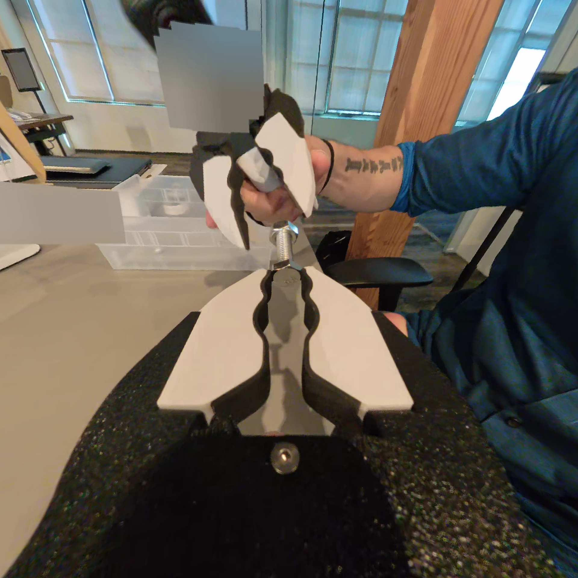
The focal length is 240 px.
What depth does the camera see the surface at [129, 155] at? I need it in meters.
4.235 m

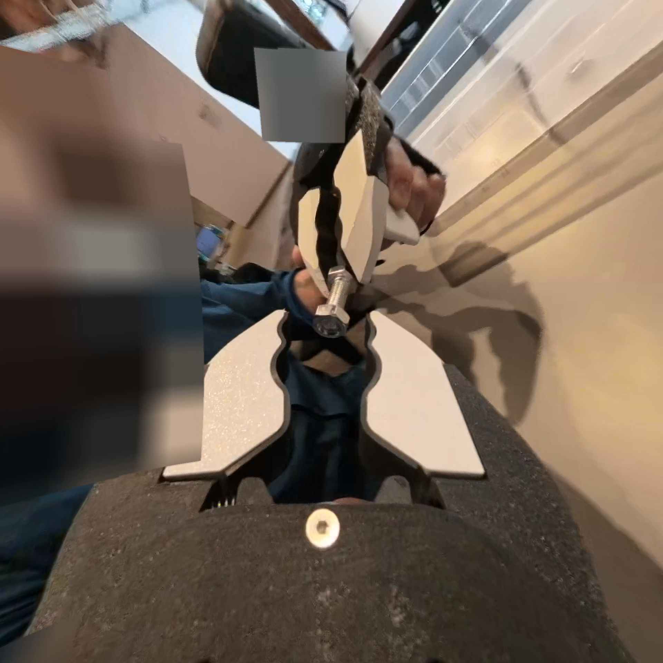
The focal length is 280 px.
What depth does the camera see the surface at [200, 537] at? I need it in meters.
0.049 m

